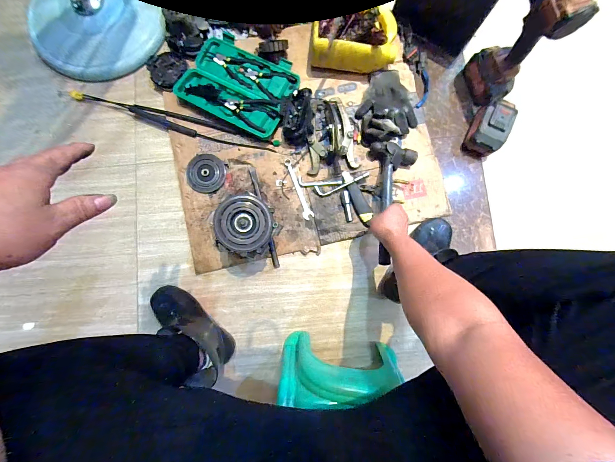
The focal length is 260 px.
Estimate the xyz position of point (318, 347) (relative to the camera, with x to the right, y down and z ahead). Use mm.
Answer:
(27, 294, 668)

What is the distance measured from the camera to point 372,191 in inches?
27.75

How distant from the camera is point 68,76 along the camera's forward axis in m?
0.793

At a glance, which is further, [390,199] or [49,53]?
[49,53]

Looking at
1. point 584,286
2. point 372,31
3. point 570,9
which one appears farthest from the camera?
point 372,31

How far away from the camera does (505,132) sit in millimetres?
661

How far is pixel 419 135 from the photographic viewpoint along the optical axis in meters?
0.726

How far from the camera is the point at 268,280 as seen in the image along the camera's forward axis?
2.294ft

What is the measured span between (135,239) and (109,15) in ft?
2.225

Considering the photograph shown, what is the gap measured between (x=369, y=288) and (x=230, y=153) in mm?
528

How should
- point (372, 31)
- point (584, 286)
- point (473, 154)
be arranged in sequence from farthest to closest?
point (473, 154), point (372, 31), point (584, 286)

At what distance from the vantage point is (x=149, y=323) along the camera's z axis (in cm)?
69.3

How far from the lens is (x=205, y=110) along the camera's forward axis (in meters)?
0.739

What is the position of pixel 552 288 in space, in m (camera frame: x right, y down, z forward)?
(0.369, 0.086, 0.396)

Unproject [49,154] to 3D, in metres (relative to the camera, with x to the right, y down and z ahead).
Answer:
(-0.237, -0.070, 0.242)

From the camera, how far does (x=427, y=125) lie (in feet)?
2.414

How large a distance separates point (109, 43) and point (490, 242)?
125.0 cm

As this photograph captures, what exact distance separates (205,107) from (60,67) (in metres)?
0.480

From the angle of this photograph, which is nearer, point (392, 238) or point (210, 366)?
point (392, 238)

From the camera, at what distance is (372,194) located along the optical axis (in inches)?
27.78

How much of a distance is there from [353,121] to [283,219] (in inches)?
13.08

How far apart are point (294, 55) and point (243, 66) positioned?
151 millimetres
